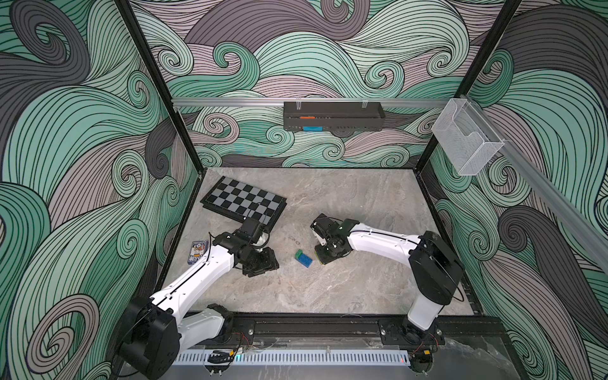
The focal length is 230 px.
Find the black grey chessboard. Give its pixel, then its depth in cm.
(249, 205), 103.3 cm
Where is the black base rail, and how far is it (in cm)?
(255, 331), 75.2 cm
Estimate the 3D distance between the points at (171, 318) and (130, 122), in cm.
67.2
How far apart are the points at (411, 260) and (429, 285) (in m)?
0.066
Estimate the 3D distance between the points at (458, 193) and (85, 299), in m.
1.323
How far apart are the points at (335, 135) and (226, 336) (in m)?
0.916
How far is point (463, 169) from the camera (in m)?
0.807
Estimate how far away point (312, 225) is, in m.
0.736
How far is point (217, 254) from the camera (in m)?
0.542
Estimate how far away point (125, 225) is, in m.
0.740
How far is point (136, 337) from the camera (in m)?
0.419
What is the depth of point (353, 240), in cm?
61.0
